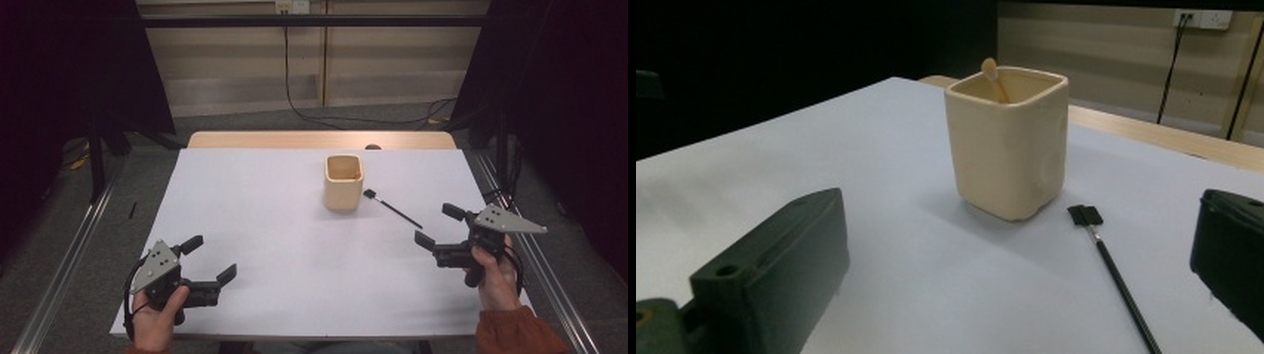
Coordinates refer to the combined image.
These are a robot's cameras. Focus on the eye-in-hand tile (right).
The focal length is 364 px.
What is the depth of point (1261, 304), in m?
0.071
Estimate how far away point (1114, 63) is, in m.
1.459
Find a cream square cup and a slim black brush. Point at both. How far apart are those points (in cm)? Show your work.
Cream square cup: pixel (1009, 141), depth ≈ 27.0 cm
Slim black brush: pixel (1120, 287), depth ≈ 24.8 cm
Difference across the image ≈ 12.6 cm
Depth difference = 27.0 - 24.8 = 2.2 cm
Straight-line distance = √(difference across the image² + depth difference²) = √(12.6² + 2.2²) = 12.8 cm
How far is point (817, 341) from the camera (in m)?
0.235
